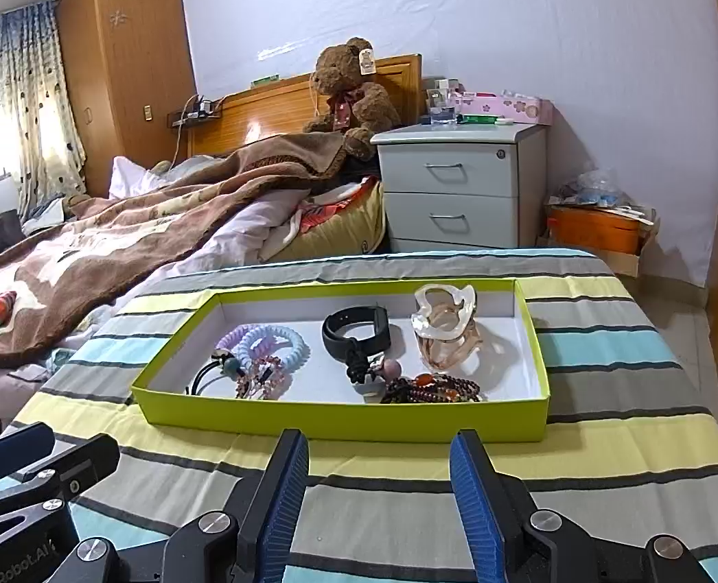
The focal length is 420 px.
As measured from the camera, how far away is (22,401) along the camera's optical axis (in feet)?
1.613

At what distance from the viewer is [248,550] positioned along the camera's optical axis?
6.7 centimetres

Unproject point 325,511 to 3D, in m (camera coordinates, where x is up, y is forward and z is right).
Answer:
(-0.114, 0.200, -0.018)

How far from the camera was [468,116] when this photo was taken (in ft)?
3.955

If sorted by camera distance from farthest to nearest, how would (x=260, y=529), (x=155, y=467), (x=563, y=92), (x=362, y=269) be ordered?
(x=563, y=92)
(x=362, y=269)
(x=155, y=467)
(x=260, y=529)

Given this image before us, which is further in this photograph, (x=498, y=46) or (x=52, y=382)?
(x=498, y=46)

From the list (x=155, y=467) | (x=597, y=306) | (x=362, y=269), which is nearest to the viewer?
(x=155, y=467)

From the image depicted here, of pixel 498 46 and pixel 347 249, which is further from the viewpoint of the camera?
pixel 498 46

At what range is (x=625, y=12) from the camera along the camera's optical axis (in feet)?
3.080

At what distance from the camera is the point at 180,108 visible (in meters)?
2.144

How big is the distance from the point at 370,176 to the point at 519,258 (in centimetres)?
89.1

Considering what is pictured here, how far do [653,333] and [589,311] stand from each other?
63 mm

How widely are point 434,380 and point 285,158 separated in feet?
3.657

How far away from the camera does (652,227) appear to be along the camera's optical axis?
1.000 metres

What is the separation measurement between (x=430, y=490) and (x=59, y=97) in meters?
3.052

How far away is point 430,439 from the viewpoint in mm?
229

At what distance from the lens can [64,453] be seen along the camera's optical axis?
0.131 meters

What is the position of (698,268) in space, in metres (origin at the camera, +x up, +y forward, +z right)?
(0.117, 1.122, 1.173)

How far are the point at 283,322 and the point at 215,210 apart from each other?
781 mm

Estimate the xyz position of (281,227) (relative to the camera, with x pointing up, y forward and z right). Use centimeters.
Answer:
(16.1, 103.0, -19.3)

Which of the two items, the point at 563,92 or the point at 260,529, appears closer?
the point at 260,529

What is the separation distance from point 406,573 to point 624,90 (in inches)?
57.54

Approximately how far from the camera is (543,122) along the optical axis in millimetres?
1159
